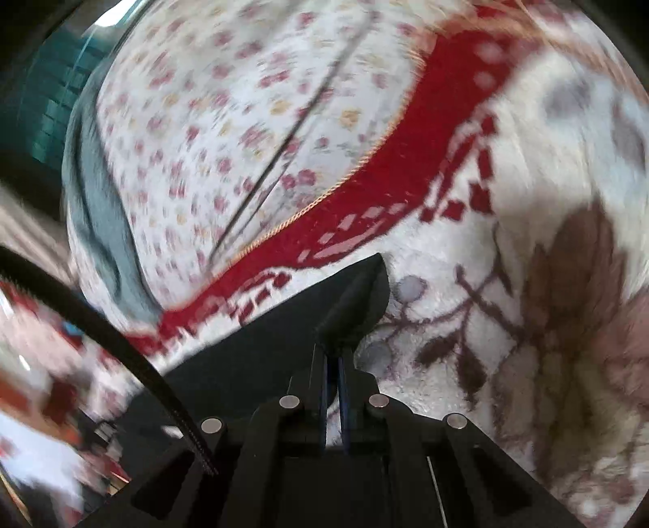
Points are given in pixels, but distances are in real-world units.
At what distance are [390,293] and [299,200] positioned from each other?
21.7 centimetres

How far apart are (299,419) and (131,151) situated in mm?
548

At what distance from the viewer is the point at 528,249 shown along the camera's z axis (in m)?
0.111

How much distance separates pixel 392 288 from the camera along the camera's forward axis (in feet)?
0.582

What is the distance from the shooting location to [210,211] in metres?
0.360

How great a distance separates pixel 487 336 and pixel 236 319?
0.259 meters

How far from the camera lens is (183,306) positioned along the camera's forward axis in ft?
1.627

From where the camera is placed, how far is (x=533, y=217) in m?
0.102

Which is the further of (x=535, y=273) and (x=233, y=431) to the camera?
(x=535, y=273)

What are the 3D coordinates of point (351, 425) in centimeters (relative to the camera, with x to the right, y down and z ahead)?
(0.8, 4.4, 7.2)

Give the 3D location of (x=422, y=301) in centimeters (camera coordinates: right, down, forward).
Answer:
(6.3, 0.9, 15.8)

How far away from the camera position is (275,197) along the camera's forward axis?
329mm

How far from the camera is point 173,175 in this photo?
0.353 m

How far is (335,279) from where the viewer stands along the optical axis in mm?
202

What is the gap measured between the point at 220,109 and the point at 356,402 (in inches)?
16.41

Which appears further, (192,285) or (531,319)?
(192,285)

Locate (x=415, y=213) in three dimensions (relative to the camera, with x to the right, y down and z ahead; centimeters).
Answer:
(8.0, -6.7, 20.7)

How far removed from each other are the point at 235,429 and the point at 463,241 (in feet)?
0.589

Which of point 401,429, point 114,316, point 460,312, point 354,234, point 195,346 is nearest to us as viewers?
point 401,429

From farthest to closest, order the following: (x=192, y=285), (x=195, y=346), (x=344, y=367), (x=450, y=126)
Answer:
(x=192, y=285) > (x=195, y=346) > (x=450, y=126) > (x=344, y=367)

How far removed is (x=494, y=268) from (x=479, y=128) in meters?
0.102

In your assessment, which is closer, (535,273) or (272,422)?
(272,422)

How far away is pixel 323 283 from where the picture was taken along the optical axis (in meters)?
0.208
